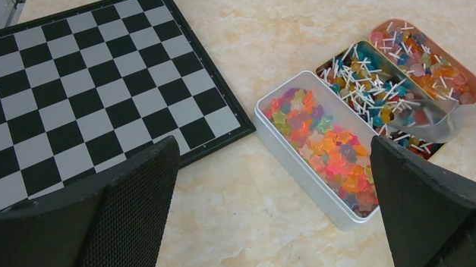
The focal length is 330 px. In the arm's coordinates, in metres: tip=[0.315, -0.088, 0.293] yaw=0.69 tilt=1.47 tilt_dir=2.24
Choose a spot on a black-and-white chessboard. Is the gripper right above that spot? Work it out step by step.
Black-and-white chessboard: at (93, 80)
Going straight down, the gripper lands at: (246, 252)
Offset right in the image: about -0.218 m
Offset up in the image: about 0.206 m
Image right, in the arm's axes = (cos(yaw), sin(yaw)) = (cos(0.69), sin(0.69)) = (0.771, 0.637)
Image up, in the arm's axes = (-sin(yaw), cos(yaw)) = (-0.637, 0.771)
Move = offset right * image right + offset up * image up = -0.218 * (0.771, 0.637) + 0.206 * (-0.637, 0.771) = (-0.299, 0.020) m
Target = tip + move = (0.315, -0.088) + (-0.299, 0.020) = (0.016, -0.068) m
Length of the move = sqrt((-0.299)^2 + 0.020^2) = 0.300 m
Lined up (within 0.02 m)? 0.300 >= 0.02, so no
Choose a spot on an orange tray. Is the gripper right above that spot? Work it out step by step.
Orange tray: at (440, 75)
Going straight down, the gripper lands at: (246, 252)
Offset right in the image: about 0.286 m
Offset up in the image: about 0.249 m
Image right, in the arm's axes = (cos(yaw), sin(yaw)) = (cos(0.69), sin(0.69)) = (0.771, 0.637)
Image up, in the arm's axes = (-sin(yaw), cos(yaw)) = (-0.637, 0.771)
Move = offset right * image right + offset up * image up = 0.286 * (0.771, 0.637) + 0.249 * (-0.637, 0.771) = (0.062, 0.374) m
Target = tip + move = (0.315, -0.088) + (0.062, 0.374) = (0.377, 0.286) m
Length of the move = sqrt(0.062^2 + 0.374^2) = 0.379 m
Lined up (within 0.02 m)? 0.379 >= 0.02, so no
